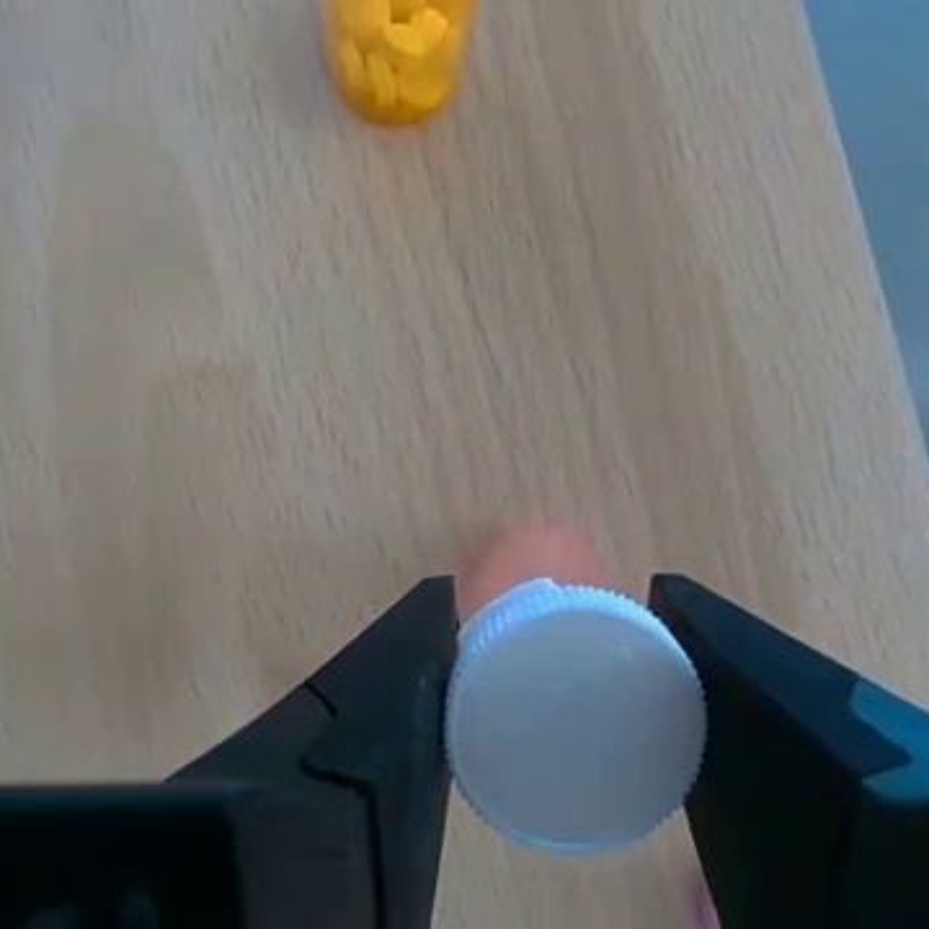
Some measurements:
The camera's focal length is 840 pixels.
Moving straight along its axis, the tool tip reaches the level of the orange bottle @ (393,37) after 4.8 cm.
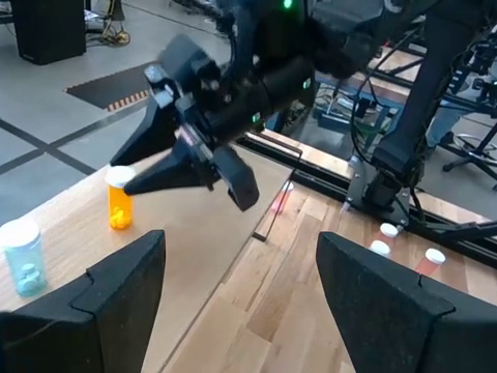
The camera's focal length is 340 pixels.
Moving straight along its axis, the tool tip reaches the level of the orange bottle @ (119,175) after 20.0 cm.
